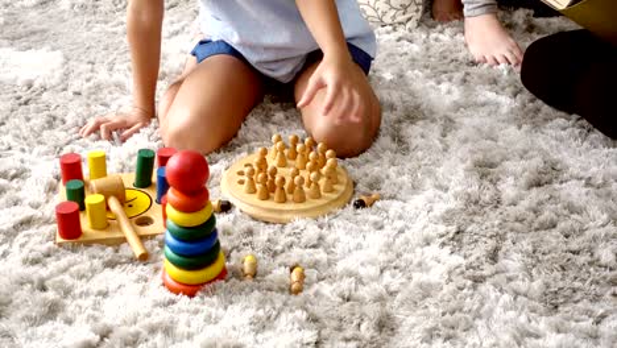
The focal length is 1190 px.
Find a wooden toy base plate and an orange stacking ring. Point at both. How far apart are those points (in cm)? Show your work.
Wooden toy base plate: pixel (289, 206), depth ≈ 173.3 cm
Orange stacking ring: pixel (189, 288), depth ≈ 156.3 cm
Gap across the image ≈ 16.4 cm
Depth gap = 173.3 - 156.3 = 17.0 cm
Total distance = √(gap across the image² + depth gap²) = √(16.4² + 17.0²) = 23.6 cm
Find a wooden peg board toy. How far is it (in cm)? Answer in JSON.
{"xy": [277, 178], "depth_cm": 175.6}
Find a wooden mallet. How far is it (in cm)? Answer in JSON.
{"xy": [117, 210], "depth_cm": 168.2}
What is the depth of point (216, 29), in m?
2.035
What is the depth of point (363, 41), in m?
2.036
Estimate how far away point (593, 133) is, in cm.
196.3
